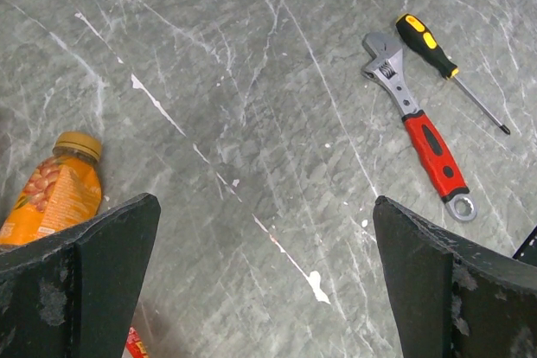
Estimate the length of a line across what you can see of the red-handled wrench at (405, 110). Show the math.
Physical size ≈ 25.0 cm
Endpoints: (370, 33), (456, 219)
Size in the image = sqrt((456 - 370)^2 + (219 - 33)^2) = 205 px
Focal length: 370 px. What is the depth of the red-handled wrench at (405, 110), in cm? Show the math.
Distance = focal length * physical size / size in the image = 370 * 25.0 / 205 = 45.1 cm
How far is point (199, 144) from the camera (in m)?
0.40
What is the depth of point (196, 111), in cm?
41.9
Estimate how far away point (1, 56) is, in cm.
41.4
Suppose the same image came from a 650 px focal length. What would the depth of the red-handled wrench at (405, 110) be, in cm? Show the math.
Distance = focal length * physical size / size in the image = 650 * 25.0 / 205 = 79.3 cm
